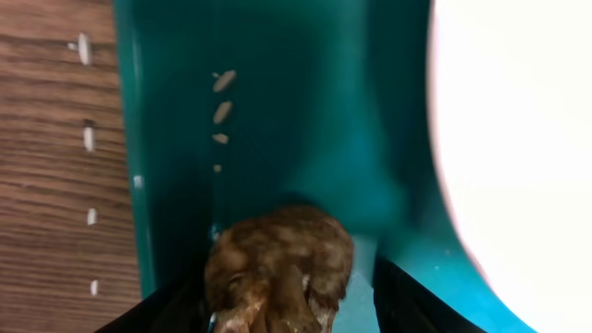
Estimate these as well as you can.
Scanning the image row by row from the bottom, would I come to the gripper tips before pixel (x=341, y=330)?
No.
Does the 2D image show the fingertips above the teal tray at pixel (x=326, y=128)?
No.
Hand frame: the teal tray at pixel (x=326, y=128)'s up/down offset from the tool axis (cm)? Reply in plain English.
Moving 4.6 cm up aligns it.
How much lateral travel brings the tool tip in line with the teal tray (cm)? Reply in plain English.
Should be 0.9 cm right.
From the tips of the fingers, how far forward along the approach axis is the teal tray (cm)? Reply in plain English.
Still 0.6 cm.
